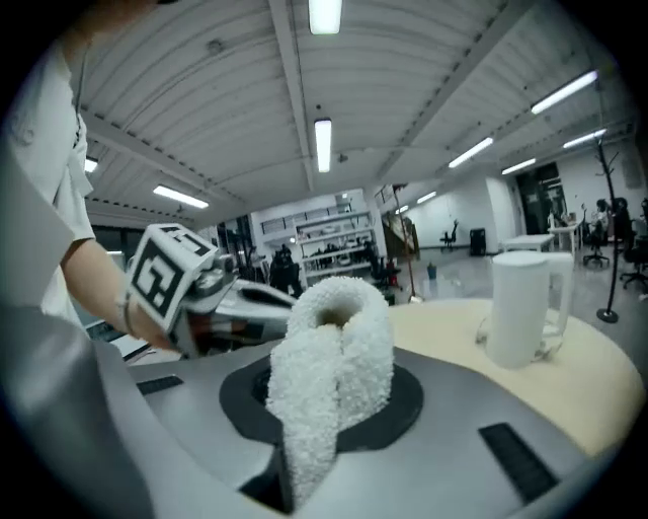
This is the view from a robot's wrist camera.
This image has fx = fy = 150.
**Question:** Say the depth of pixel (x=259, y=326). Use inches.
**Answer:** about 5.0 in

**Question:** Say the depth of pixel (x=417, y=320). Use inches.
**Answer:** about 20.7 in

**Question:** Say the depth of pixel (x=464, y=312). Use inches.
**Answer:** about 17.9 in

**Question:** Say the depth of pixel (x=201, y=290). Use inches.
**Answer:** about 4.5 in

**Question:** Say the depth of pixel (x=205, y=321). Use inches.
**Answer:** about 4.3 in

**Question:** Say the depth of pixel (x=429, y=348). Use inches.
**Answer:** about 14.2 in

